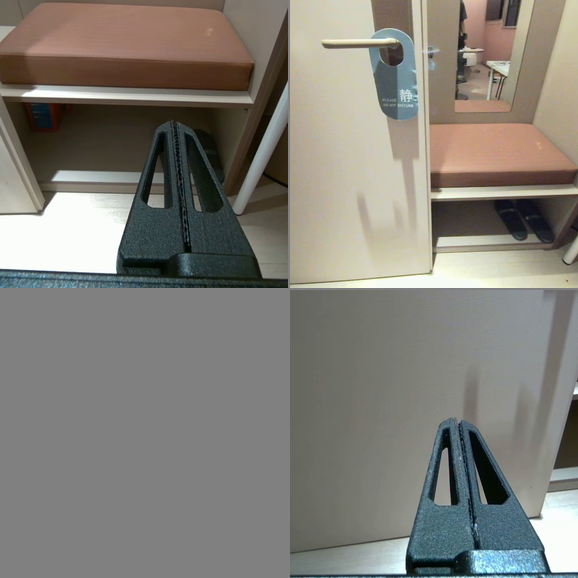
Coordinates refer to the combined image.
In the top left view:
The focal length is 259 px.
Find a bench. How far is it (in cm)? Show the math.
Position in the image: (123, 48)
Endpoints: (0, 42), (245, 49)
Size in the image = sqrt((245 - 0)^2 + (49 - 42)^2) = 245 px
True size: about 68.3 cm
Distance = focal length * true size / size in the image = 259 * 68.3 / 245 = 72.2 cm
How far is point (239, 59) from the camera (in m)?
0.682
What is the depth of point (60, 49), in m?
0.677
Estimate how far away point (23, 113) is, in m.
1.043
